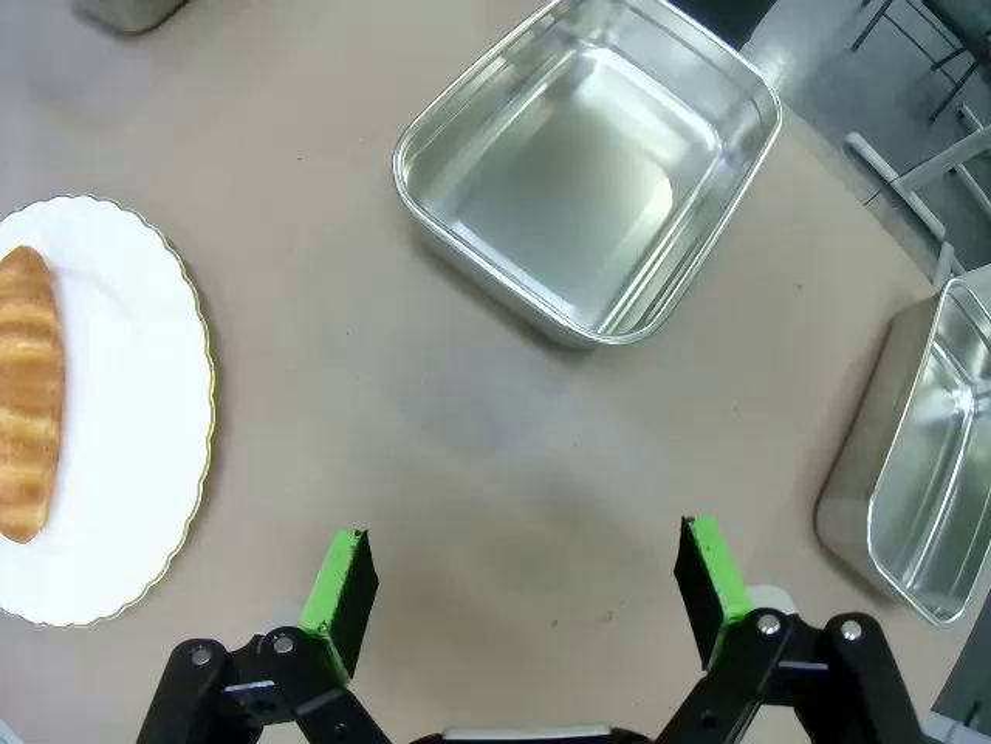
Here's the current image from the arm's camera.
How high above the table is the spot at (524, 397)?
About 0.0 centimeters.
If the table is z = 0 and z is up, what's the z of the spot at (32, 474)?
About 2.7 centimeters.
